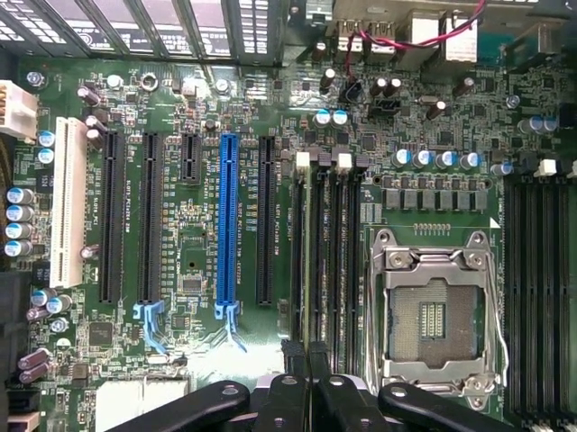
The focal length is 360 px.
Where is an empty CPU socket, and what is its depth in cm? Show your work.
Position in the image: (433, 315)
Endpoints: (384, 317), (497, 320)
Apparent size = sqrt((497 - 384)^2 + (320 - 317)^2) = 113 px
Real size ≈ 6.8 cm
Depth = focal length * real size / apparent size = 360 * 6.8 / 113 = 21.7 cm
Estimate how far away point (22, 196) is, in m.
0.183
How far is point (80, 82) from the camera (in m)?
0.195
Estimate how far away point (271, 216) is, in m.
0.199
